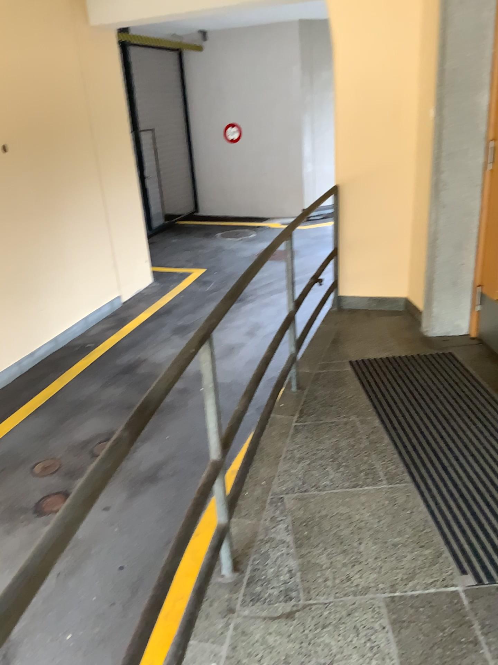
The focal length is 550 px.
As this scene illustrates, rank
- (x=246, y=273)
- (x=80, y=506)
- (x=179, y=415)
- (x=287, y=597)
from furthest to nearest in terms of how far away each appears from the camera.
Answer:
(x=179, y=415)
(x=246, y=273)
(x=287, y=597)
(x=80, y=506)

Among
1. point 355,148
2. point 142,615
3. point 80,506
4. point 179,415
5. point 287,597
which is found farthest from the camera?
point 179,415

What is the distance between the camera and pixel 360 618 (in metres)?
1.73

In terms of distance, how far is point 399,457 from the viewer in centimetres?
249

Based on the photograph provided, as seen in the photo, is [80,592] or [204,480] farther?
[80,592]

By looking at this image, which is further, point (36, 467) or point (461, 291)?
point (36, 467)

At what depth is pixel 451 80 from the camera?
10.4ft

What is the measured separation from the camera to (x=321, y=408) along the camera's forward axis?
2926 millimetres

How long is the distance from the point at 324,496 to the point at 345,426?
548 mm

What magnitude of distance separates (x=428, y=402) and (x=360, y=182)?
5.82ft

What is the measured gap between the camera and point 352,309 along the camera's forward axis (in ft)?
13.9

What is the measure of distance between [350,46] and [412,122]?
0.64 m

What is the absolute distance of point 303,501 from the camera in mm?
2250

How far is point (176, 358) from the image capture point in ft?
4.46

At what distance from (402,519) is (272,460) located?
0.65m

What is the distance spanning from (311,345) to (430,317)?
0.80 meters

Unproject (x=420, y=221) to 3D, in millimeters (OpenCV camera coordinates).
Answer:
(1199, -725, 3842)

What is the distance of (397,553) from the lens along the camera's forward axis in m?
1.96

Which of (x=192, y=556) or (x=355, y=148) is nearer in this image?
(x=192, y=556)

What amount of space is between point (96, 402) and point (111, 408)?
206 mm

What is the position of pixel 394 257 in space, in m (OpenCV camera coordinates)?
(1.08, -0.50, 4.09)

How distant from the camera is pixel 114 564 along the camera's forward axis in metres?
3.20

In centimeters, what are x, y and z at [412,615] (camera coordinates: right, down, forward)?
(51, 91, 172)
